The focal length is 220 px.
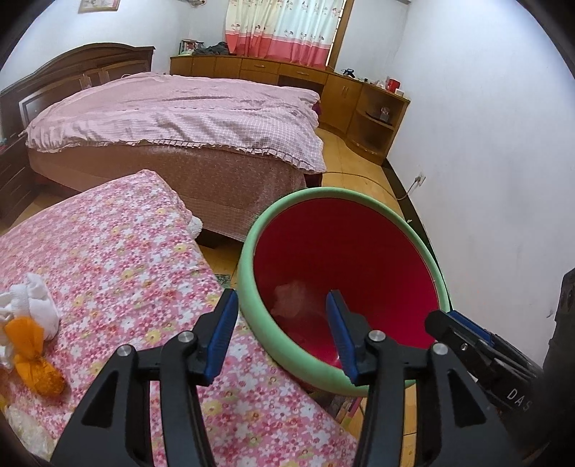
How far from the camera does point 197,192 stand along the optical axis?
693 millimetres

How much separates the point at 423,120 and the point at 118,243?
6.557 feet

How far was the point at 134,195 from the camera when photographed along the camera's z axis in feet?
0.801

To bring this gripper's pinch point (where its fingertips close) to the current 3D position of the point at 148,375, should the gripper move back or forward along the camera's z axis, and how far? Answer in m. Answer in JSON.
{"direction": "back", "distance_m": 0.070}

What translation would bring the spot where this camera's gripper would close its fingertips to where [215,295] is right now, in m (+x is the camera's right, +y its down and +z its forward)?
(-0.058, 0.014, 0.045)

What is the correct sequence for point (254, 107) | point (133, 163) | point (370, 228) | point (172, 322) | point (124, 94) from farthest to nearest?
point (124, 94) → point (254, 107) → point (133, 163) → point (370, 228) → point (172, 322)

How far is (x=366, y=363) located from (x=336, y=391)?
86mm

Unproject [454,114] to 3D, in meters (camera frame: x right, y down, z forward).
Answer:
(1.105, -0.798, 0.946)

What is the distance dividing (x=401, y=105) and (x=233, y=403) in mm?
2426

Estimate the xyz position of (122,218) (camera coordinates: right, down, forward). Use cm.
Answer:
(-19.2, -2.2, 20.9)

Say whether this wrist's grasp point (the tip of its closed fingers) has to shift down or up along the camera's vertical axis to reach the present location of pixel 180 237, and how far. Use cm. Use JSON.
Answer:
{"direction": "up", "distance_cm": 3.5}

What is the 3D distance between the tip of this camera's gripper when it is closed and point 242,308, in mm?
57

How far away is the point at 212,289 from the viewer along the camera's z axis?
0.179 m

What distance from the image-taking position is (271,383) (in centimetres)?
13.2

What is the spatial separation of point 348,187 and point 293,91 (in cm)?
89.8

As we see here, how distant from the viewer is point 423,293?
240mm

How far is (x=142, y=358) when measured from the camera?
6.4cm

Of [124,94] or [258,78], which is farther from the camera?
[258,78]

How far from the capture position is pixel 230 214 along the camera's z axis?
28.82 inches

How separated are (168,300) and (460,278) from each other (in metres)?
1.165

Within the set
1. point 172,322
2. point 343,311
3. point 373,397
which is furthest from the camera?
point 172,322

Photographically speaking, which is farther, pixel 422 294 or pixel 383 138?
pixel 383 138

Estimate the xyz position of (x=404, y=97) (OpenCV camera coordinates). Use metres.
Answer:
(1.243, -1.455, 1.699)

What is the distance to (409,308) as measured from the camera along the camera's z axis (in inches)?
10.08

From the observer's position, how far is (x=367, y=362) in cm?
6.7

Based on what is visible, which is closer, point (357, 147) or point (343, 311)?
point (343, 311)

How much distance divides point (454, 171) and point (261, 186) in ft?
3.737
